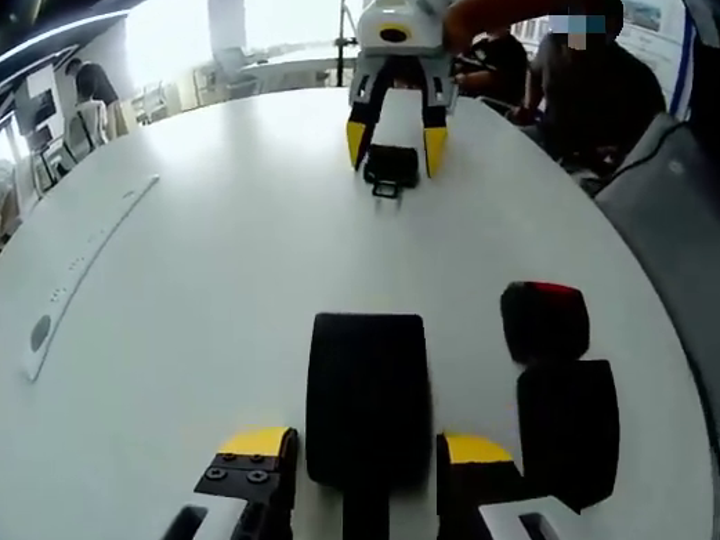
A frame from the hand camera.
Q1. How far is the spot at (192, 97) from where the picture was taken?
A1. 2832 millimeters

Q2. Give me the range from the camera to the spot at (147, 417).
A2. 121 millimeters

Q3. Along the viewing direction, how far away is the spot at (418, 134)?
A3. 377 millimeters

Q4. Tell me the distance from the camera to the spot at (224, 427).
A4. 124 millimeters

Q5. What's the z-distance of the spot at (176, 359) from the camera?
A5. 149 millimeters

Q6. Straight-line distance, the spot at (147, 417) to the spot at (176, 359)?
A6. 42 millimeters

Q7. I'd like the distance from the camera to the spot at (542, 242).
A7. 223 millimeters

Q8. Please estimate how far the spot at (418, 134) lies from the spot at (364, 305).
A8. 303 millimeters

